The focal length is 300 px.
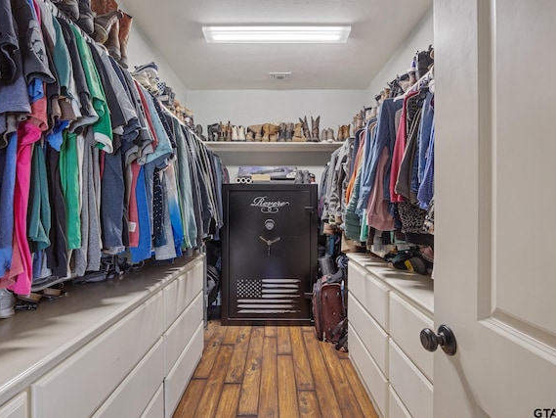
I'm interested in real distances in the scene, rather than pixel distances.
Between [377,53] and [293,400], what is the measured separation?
277cm

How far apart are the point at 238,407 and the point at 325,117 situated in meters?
2.98

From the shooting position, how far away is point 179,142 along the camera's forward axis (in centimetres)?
162

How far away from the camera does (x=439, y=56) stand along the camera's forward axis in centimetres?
71

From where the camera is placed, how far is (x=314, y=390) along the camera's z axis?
1872mm

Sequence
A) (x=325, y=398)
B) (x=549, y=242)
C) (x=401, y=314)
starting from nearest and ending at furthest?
(x=549, y=242) → (x=401, y=314) → (x=325, y=398)

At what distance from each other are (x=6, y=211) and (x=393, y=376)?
5.03ft

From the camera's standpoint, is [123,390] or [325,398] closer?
[123,390]

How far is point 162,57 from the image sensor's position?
2713 mm

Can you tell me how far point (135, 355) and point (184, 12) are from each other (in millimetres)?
2170

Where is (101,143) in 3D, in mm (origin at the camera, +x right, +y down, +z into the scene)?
(-533, -197, 896)

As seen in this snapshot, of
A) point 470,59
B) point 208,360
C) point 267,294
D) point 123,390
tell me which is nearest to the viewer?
point 470,59

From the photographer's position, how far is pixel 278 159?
11.6ft

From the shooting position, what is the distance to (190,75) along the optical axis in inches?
123

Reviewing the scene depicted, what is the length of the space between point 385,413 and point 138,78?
2.07m

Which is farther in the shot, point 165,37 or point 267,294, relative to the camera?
point 267,294

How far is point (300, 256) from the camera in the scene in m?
2.97

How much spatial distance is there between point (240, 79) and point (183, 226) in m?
2.27

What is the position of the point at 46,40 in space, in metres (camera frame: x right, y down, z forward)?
(-0.60, -0.43, 0.76)

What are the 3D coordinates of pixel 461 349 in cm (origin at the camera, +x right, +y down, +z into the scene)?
(36, 28, 60)

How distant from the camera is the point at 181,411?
5.40ft

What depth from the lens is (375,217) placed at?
1459mm

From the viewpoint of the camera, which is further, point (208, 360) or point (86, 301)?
point (208, 360)
